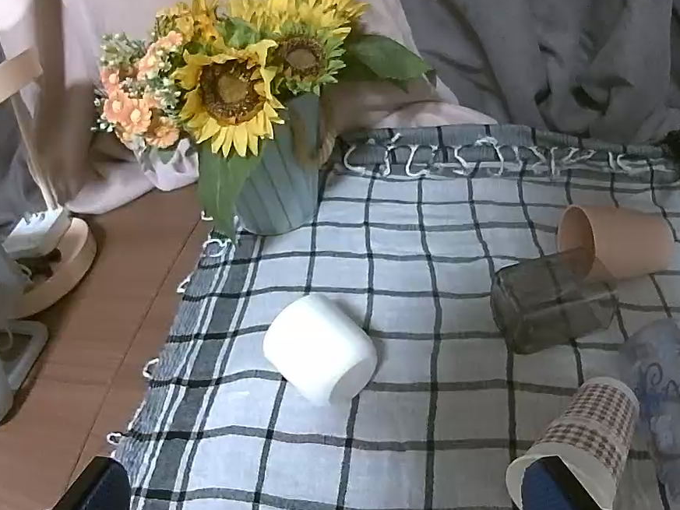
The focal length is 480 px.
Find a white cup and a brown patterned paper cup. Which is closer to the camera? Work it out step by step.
White cup: pixel (311, 342), depth ≈ 33.7 cm
Brown patterned paper cup: pixel (593, 434), depth ≈ 24.6 cm
Compare the depths: 24.6 < 33.7
Closer to the camera: brown patterned paper cup
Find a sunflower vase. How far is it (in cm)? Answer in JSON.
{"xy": [276, 202], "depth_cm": 49.9}
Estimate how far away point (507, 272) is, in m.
0.364
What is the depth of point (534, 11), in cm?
41.1
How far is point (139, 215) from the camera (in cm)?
63.4
